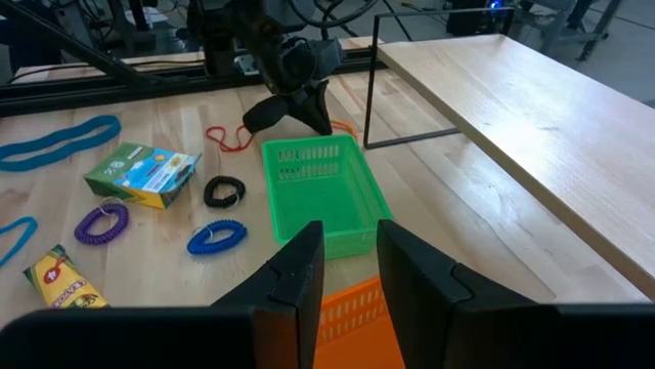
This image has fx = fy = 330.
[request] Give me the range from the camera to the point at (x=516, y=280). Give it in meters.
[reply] Depth: 0.338 meters.
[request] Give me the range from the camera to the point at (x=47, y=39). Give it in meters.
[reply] Depth: 0.474 meters.
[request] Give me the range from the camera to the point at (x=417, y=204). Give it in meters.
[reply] Depth: 0.412 meters.
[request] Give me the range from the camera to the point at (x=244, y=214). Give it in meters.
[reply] Depth: 0.384 meters.
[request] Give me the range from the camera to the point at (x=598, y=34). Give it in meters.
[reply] Depth: 2.915 meters.
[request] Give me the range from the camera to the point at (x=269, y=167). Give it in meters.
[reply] Depth: 0.373 meters.
